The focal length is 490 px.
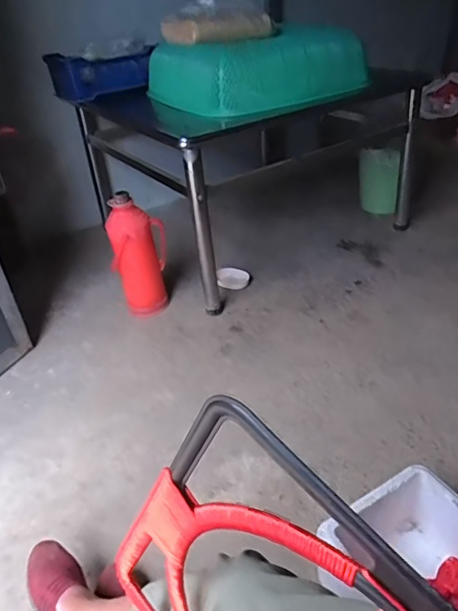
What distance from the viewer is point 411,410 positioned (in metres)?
1.120

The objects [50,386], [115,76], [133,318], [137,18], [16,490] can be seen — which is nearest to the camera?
[16,490]

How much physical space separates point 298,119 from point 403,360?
107.6cm

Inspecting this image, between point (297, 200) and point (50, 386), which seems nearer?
point (50, 386)

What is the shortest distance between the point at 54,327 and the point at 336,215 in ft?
4.044

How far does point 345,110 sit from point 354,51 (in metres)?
0.332

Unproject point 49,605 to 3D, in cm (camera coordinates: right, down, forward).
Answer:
(-26.4, 44.1, 72.1)

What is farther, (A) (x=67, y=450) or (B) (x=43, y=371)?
(B) (x=43, y=371)

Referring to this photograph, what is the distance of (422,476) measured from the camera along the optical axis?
798 millimetres

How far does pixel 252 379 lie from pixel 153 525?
877 millimetres

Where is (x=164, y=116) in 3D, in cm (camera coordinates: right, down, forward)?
(-20.9, -60.9, 158.3)

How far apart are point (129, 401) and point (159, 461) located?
242mm

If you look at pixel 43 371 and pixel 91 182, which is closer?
pixel 43 371

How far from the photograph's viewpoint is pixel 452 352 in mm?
1297

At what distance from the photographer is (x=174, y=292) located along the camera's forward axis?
1.650m

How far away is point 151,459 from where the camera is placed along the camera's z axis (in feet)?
3.465

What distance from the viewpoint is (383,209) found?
2.054m

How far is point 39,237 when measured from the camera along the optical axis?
2.029 metres

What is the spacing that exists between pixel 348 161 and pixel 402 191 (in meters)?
0.264

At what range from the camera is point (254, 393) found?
120.7 centimetres

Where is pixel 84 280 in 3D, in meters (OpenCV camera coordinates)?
(-0.546, -0.094, 1.850)

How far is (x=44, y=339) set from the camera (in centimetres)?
150.3

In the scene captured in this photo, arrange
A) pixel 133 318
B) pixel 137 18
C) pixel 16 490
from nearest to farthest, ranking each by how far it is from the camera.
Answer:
pixel 16 490 → pixel 133 318 → pixel 137 18
